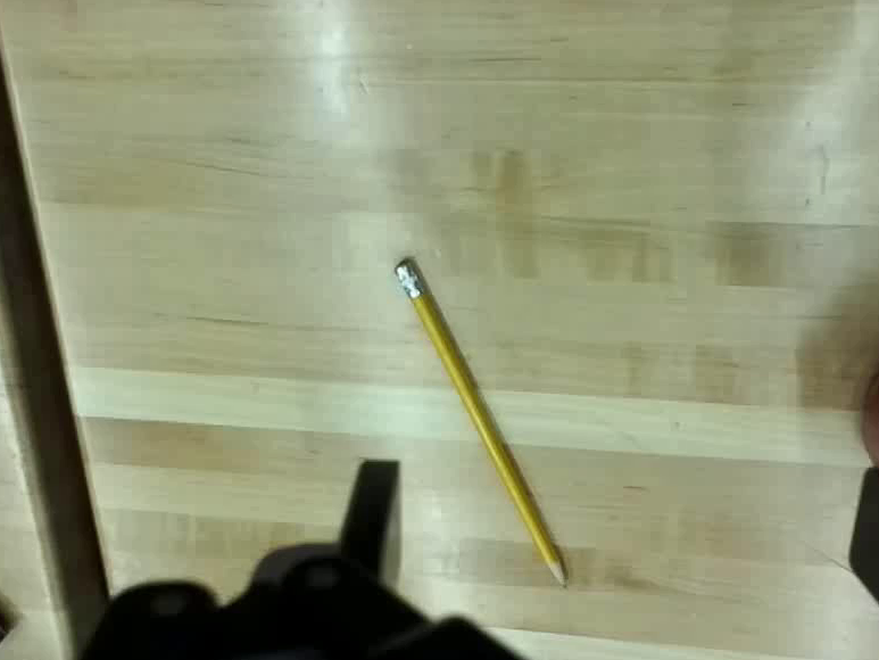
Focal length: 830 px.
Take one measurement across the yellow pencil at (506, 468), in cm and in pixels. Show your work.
Actual size ≈ 17.5 cm
Opposite edges: (401, 261), (566, 584)
Apparent size = sqrt((566 - 401)^2 + (584 - 261)^2) = 363 px
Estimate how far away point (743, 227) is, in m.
0.33
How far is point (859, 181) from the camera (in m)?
0.32
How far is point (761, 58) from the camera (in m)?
0.31
